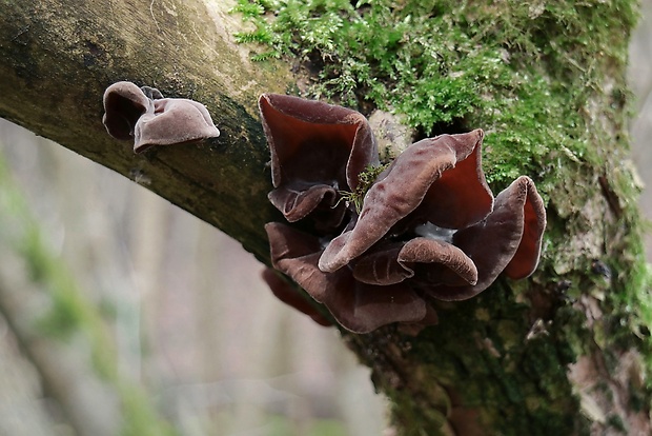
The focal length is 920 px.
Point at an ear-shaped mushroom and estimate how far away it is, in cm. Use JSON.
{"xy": [415, 184], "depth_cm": 30.4}
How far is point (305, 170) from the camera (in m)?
0.349
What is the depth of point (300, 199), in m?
0.336
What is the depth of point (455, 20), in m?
0.366
